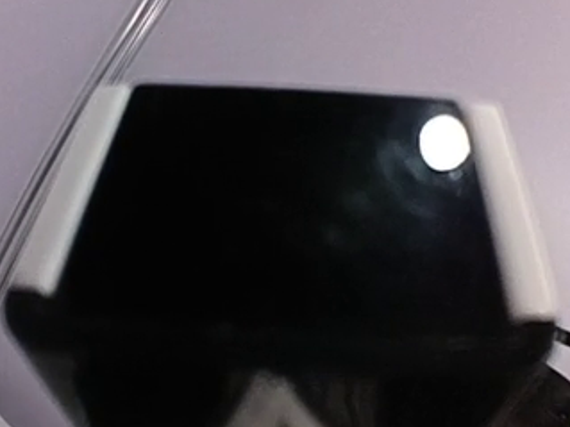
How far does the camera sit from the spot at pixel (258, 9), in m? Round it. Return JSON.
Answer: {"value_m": 0.82}
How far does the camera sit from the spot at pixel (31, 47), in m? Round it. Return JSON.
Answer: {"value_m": 0.70}
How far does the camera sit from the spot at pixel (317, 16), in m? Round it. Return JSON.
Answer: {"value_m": 0.80}
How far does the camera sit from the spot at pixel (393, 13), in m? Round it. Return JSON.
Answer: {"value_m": 0.78}
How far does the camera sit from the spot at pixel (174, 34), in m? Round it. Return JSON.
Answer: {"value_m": 0.85}
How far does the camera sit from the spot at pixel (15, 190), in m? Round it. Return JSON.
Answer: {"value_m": 0.81}
